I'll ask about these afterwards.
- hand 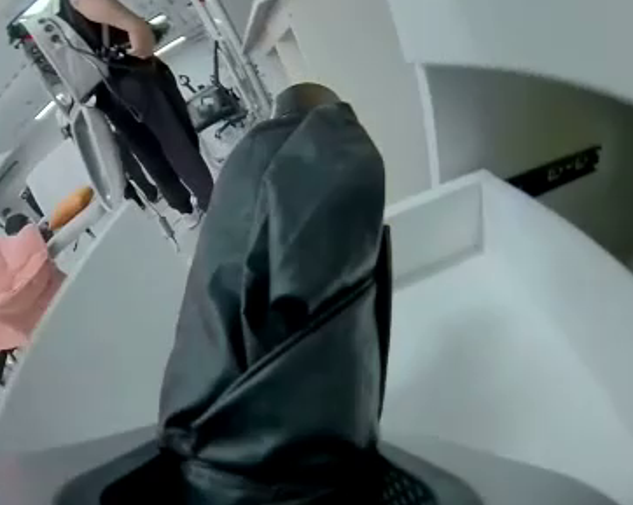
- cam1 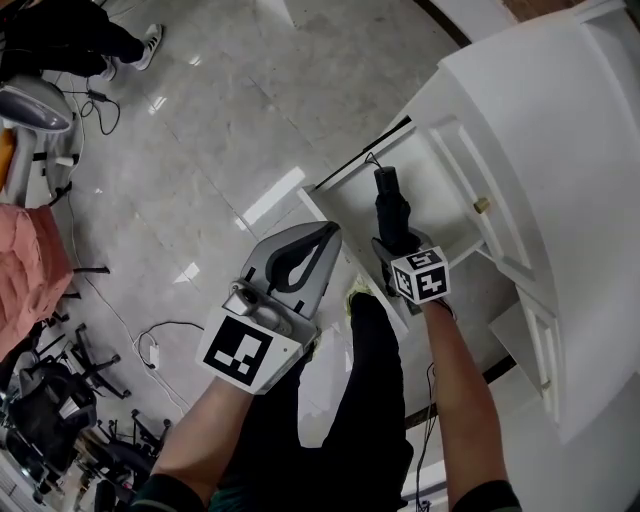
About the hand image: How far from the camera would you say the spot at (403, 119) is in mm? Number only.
791
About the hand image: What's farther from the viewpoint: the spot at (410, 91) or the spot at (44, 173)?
spot at (44, 173)
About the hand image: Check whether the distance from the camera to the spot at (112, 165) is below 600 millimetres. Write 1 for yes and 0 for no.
0
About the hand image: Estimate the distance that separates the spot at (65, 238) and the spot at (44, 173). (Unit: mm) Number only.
558
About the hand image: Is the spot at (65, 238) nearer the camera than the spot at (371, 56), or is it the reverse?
spot at (371, 56)
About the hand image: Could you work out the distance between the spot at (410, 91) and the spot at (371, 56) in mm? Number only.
157
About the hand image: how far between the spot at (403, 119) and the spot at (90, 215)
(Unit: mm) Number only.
1552
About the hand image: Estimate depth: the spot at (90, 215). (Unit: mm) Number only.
1148
